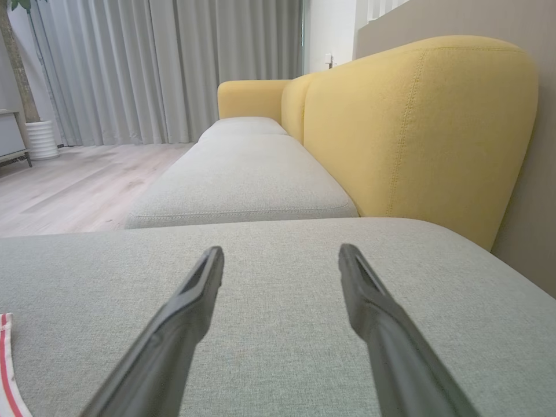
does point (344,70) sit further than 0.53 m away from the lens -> Yes.
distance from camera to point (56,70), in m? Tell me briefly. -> 3.23 m or so.
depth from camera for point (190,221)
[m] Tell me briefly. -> About 0.62 m from the camera.
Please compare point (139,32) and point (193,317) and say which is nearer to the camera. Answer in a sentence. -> Pretty sure it's point (193,317).
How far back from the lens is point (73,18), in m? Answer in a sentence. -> Its depth is about 3.08 m.
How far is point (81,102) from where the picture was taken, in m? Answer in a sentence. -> Point (81,102) sits about 3.39 m away.
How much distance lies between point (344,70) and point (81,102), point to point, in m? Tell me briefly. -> ~3.58 m
